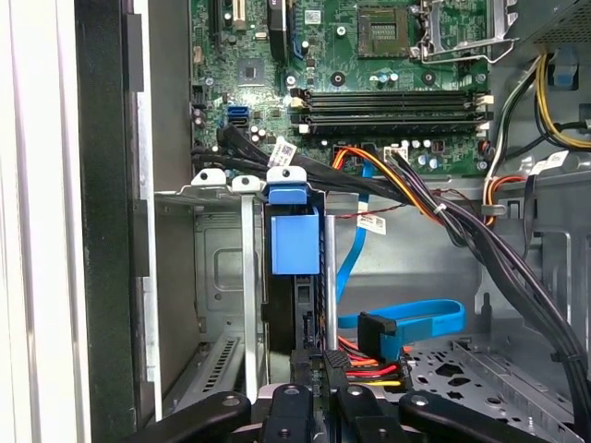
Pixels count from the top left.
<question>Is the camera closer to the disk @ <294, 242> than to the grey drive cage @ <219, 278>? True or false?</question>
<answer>True.</answer>
